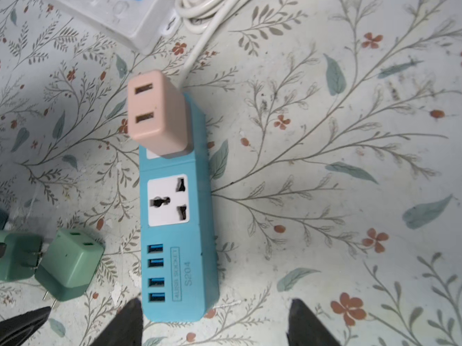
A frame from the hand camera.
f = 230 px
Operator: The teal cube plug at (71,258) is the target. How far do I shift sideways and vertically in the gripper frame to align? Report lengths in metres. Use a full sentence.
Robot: In the tool frame, pointing the fingers straight at the teal cube plug at (71,258) calls for a shift of 0.118 metres left and 0.057 metres down.
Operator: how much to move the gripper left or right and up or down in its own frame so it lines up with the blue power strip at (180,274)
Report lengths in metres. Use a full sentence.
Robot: The alignment correction needed for the blue power strip at (180,274) in the gripper frame is 0.023 metres left and 0.042 metres down.
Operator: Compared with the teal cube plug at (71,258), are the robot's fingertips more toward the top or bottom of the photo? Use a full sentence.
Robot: The robot's fingertips are nearer the bottom of the photo than the teal cube plug at (71,258).
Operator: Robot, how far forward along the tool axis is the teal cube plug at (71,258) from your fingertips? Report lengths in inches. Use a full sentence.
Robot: In the gripper's forward direction, the gap from the tips to the teal cube plug at (71,258) measures 3.4 inches.
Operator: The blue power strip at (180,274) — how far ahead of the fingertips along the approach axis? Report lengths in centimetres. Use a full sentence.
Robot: The fingertips would draw level with the blue power strip at (180,274) after a forward move of 5.6 centimetres.
